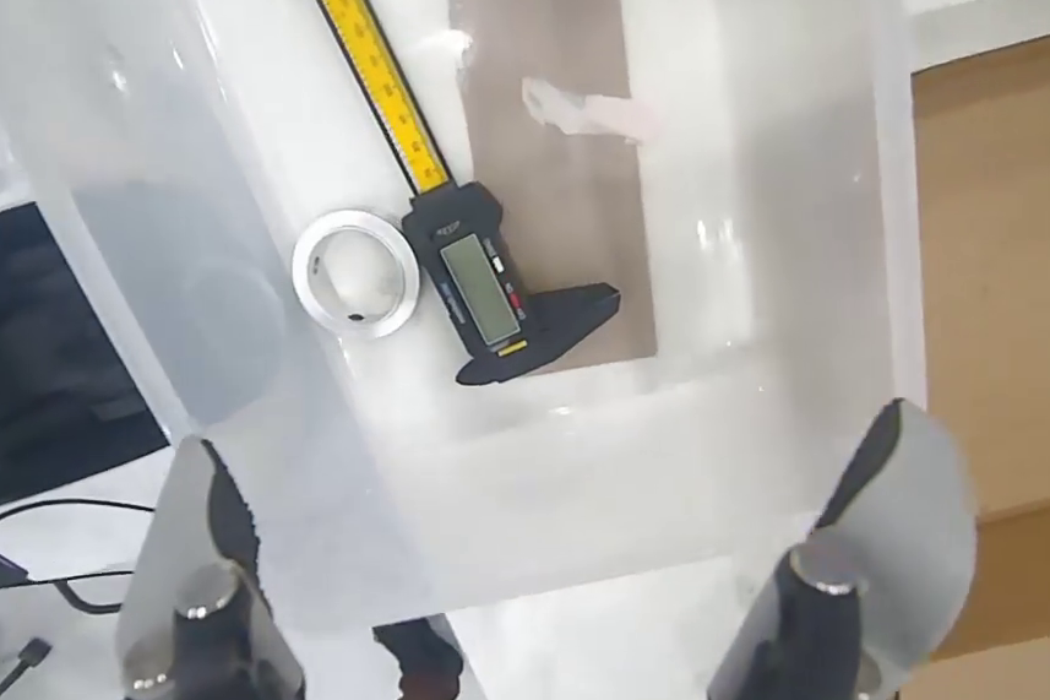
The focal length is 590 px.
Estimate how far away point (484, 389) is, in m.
0.254
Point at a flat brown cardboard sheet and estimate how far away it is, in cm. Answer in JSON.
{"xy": [542, 11], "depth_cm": 19.5}
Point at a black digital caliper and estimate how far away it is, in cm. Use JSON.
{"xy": [469, 278], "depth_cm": 21.7}
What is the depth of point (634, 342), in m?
0.243
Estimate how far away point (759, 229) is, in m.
0.218
